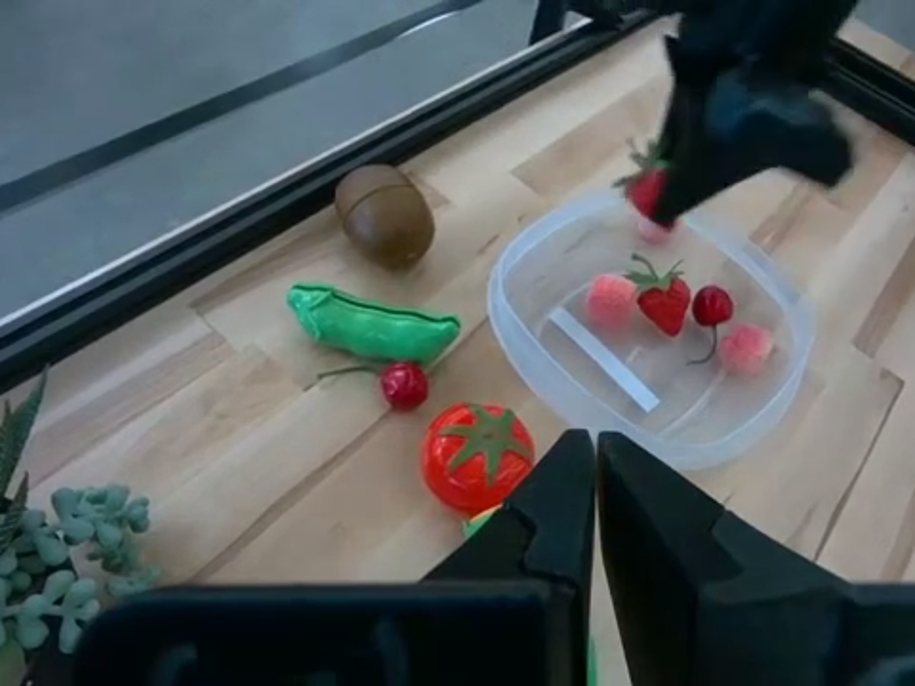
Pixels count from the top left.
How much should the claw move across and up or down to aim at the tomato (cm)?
left by 3.8 cm, down by 8.4 cm
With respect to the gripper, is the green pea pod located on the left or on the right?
left
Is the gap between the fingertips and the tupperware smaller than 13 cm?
no
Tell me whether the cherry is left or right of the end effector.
left
